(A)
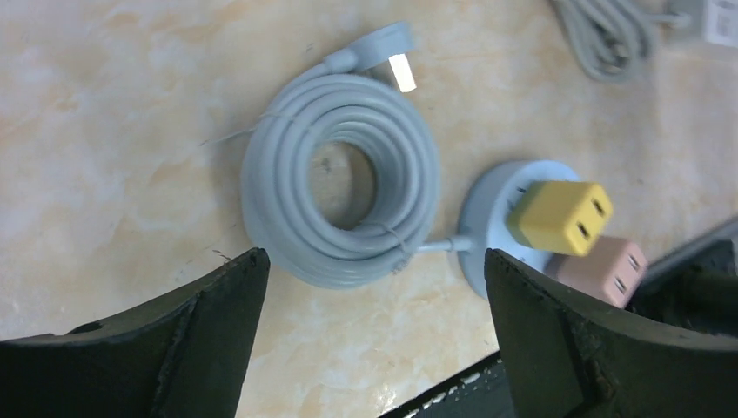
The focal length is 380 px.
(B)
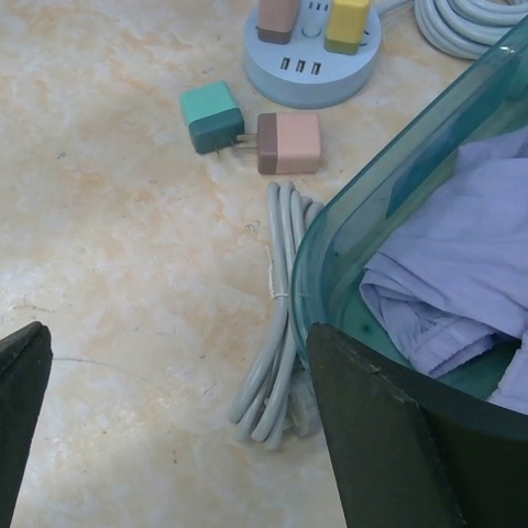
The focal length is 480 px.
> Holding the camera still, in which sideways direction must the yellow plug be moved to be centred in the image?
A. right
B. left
B
